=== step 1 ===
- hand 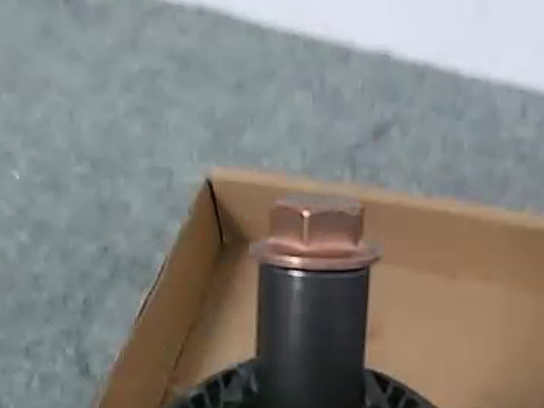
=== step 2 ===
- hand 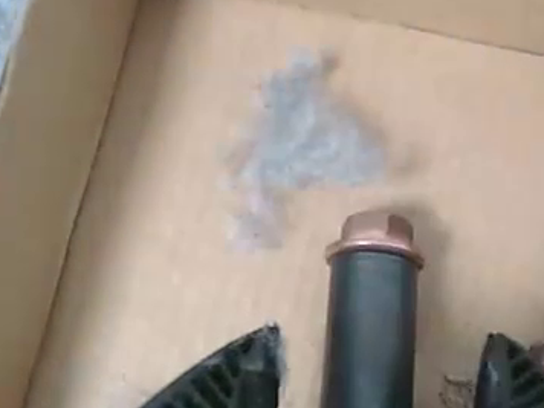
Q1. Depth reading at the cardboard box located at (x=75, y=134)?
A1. ~157 mm.

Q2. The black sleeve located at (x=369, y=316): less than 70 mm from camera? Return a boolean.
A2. False

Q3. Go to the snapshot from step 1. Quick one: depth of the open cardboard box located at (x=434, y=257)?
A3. ~270 mm.

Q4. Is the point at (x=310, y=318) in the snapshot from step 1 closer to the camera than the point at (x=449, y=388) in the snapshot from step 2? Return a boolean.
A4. True

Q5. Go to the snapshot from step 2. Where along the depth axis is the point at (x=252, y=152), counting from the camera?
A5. ~159 mm.

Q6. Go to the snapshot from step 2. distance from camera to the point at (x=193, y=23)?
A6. ~170 mm.

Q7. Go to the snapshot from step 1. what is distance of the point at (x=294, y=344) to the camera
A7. ~105 mm.

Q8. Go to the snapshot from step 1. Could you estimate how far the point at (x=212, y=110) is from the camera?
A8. ~359 mm.

